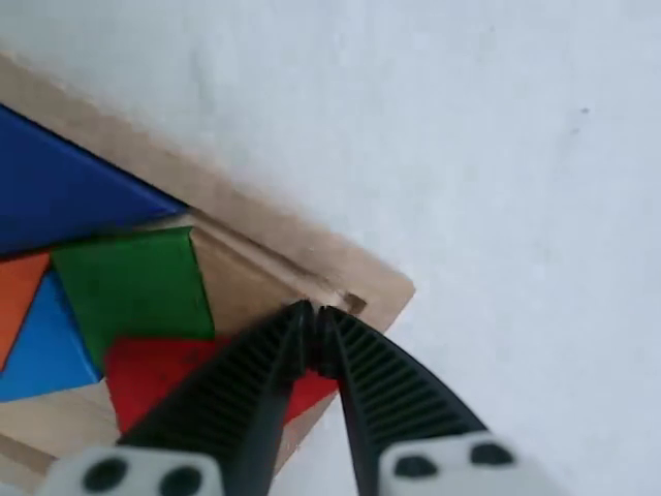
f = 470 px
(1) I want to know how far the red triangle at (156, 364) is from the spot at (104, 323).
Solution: 1.9cm.
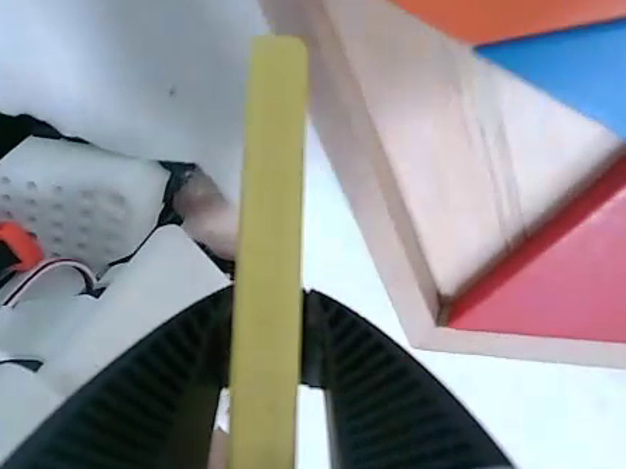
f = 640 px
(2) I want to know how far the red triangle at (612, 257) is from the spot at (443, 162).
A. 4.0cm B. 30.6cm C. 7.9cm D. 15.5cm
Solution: A
